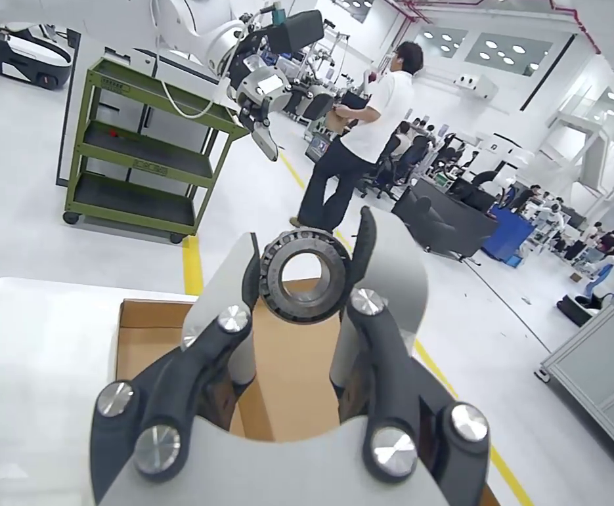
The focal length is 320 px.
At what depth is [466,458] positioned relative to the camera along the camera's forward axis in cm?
6.6

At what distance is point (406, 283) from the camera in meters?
0.10

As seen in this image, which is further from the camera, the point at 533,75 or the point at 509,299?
the point at 533,75

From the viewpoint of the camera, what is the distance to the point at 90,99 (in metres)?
1.20

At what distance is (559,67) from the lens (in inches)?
200.99

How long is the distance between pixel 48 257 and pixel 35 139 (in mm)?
1155

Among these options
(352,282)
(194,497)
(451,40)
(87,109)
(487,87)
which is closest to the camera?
(194,497)

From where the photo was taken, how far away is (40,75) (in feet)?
7.74

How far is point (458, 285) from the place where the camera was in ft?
10.63

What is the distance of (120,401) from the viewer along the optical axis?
0.229 ft

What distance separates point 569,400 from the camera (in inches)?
94.79

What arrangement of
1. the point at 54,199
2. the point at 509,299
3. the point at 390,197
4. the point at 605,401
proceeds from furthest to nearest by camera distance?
the point at 390,197
the point at 509,299
the point at 605,401
the point at 54,199

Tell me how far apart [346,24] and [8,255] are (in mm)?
7191

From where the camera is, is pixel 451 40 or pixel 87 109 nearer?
pixel 87 109

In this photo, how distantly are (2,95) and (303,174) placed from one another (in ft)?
8.94

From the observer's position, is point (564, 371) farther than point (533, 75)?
No

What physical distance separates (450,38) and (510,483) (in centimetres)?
771.9

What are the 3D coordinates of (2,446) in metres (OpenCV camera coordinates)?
(-0.384, 0.247, 0.358)

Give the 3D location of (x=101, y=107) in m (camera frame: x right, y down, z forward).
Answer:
(-1.044, -0.732, 1.462)

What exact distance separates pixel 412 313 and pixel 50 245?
1.71m

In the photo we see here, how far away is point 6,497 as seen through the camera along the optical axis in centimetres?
32.4

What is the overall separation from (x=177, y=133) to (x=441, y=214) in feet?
8.88

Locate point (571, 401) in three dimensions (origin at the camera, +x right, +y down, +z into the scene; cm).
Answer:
(203.7, 115.4, 241.8)
